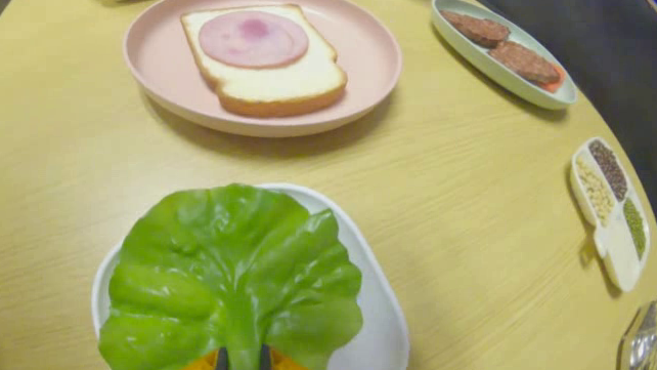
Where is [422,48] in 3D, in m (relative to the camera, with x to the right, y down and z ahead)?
(0.104, -0.162, 0.314)

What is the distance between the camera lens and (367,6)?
346 millimetres

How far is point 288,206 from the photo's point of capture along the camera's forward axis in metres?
0.160

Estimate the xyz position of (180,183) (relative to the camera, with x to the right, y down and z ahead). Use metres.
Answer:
(-0.082, -0.002, 0.176)

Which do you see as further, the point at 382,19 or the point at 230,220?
the point at 382,19

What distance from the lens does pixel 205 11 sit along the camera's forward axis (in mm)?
226

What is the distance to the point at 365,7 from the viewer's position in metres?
0.343

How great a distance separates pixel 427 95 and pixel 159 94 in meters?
0.210

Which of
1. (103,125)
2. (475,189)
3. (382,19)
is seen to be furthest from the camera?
(382,19)

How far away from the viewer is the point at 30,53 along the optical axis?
8.18 inches

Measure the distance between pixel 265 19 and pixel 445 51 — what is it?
19.6cm

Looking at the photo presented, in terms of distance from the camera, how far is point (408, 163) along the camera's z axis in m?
0.227

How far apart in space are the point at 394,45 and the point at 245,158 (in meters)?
0.152

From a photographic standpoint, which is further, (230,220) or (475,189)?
(475,189)

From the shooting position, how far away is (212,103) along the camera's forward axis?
0.199 meters

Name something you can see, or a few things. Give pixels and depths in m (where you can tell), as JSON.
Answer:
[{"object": "white tray", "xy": [381, 334], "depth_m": 0.155}, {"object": "green lettuce leaf", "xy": [228, 272], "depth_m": 0.137}, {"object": "round pink ham slice", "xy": [253, 39], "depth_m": 0.213}, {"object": "pale green dish", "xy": [544, 94]}, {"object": "pink plate", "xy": [161, 63], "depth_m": 0.208}]

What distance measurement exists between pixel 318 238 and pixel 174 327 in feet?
0.264

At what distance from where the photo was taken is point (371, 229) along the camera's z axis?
19.5 centimetres
